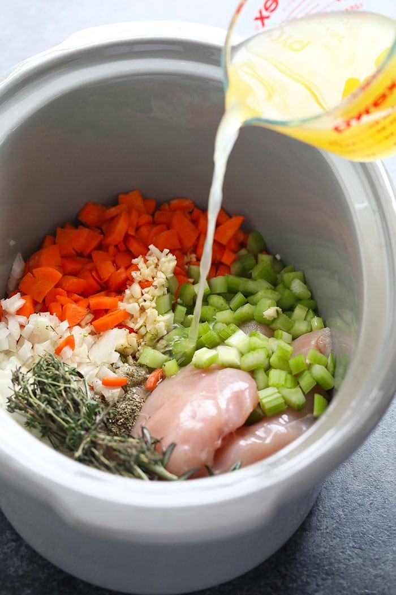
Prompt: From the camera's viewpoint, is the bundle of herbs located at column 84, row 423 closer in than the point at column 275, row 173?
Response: Yes.

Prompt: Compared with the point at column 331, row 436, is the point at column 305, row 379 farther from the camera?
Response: Yes.

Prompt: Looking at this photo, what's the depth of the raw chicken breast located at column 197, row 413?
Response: About 0.673 m.

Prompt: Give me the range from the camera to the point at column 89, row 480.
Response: About 0.594 m.

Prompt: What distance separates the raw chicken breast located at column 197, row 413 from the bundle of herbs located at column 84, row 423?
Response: About 0.073 m.

